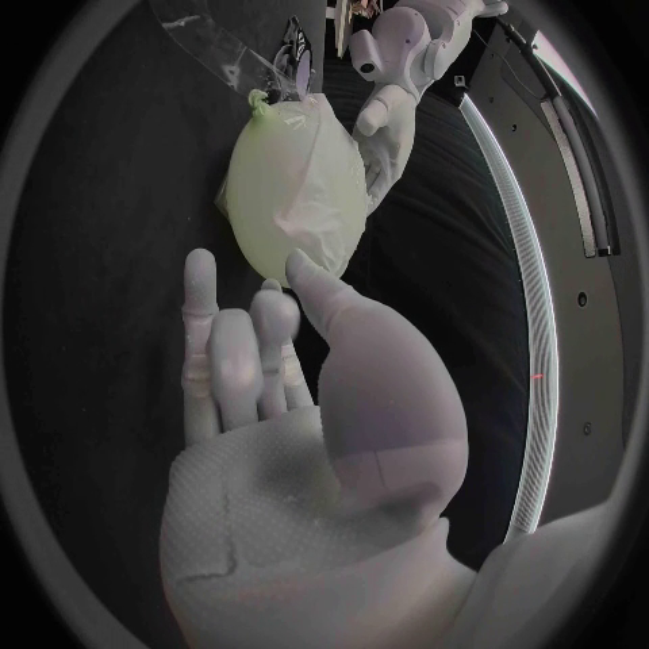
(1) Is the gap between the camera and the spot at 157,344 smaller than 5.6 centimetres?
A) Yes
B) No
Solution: B
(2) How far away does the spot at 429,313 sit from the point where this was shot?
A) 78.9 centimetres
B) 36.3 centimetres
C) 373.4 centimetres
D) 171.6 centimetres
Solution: A
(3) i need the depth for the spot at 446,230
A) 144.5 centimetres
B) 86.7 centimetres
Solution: B
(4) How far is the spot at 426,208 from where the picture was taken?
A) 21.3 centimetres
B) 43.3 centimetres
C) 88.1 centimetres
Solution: C
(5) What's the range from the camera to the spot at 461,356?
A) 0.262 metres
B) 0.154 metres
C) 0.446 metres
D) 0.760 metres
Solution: D
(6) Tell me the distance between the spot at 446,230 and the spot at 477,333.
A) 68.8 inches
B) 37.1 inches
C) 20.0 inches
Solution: C
